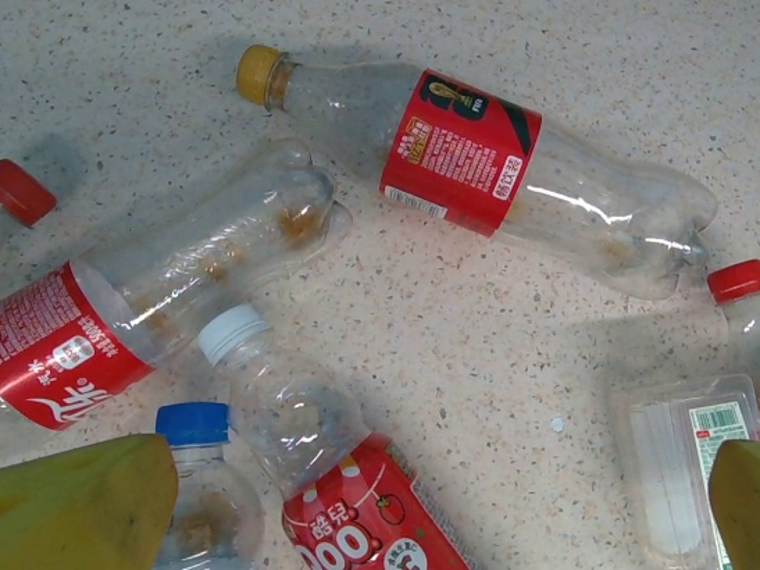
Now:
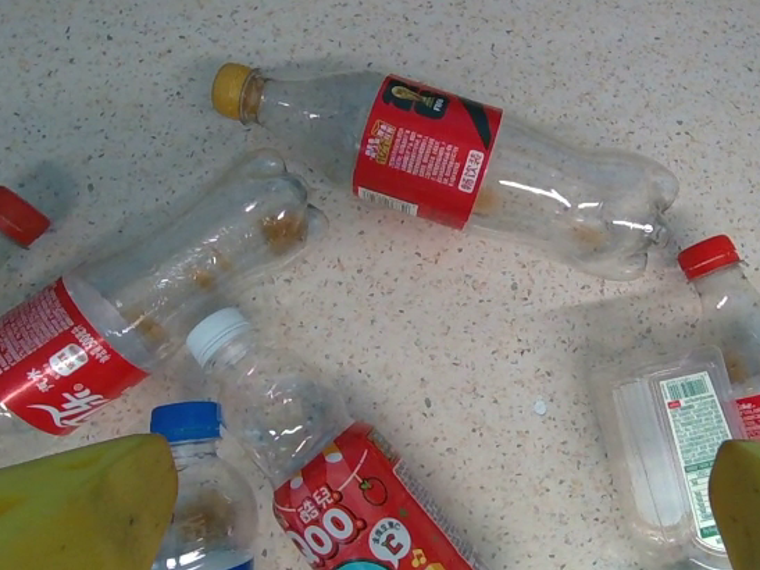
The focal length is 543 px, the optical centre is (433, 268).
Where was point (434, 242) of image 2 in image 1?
[457, 246]
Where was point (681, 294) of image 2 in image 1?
[705, 315]
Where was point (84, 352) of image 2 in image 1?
[90, 344]
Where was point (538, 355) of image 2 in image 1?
[558, 370]
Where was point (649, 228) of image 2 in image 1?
[687, 249]
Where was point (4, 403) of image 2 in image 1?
[1, 394]
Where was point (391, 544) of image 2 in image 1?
[407, 566]
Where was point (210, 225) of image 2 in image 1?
[227, 216]
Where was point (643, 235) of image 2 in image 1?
[680, 255]
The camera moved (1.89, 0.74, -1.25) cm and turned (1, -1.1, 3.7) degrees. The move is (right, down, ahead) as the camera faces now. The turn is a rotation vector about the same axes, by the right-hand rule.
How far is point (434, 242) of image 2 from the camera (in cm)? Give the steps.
Same point in image 1: (457, 246)
Lens distortion: small
Corrected for the turn = (457, 246) rotated by (-1, 1.1, -3.7) degrees = (466, 254)
Disparity in x = 466 - 434 = 32 px
Pixels from centre = 466 - 433 = 33 px
Depth = (focal length · move right - pixels from centre · move ahead) / disparity = (543 · 1.89 - 33 · (-1.25)) / 32 = (1026.27 - (-41.25)) / 32 = 1067.52 / 32 = 33.4 cm
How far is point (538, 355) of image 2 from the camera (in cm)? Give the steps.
Same point in image 1: (558, 370)
Lens distortion: small
Corrected for the turn = (558, 370) rotated by (-1, 1.1, -3.7) degrees = (576, 372)
Disparity in x = 576 - 538 = 38 px
Pixels from centre = 576 - 433 = 143 px
Depth = (focal length · move right - pixels from centre · move ahead) / disparity = (543 · 1.89 - 143 · (-1.25)) / 38 = (1026.27 - (-178.75)) / 38 = 1205.02 / 38 = 31.7 cm
